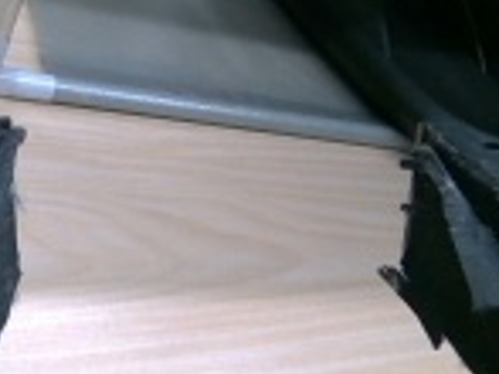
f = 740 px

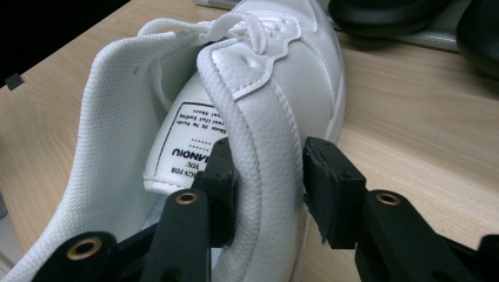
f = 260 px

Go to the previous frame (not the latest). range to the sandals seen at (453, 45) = 17.7 in.
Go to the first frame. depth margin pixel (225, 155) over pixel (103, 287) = 3.3 in.
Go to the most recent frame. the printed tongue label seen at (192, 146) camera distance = 4.5 in.
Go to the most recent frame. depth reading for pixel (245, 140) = 3.3 in.
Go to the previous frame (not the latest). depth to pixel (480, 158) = 3.8 in.
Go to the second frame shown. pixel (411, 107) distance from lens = 6.8 in.
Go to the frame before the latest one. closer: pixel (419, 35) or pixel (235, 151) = Pixel (235, 151).
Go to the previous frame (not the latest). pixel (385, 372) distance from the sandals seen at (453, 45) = 9.3 in.
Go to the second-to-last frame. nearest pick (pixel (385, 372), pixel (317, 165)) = Pixel (385, 372).
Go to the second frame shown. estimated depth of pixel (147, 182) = 4.5 in.
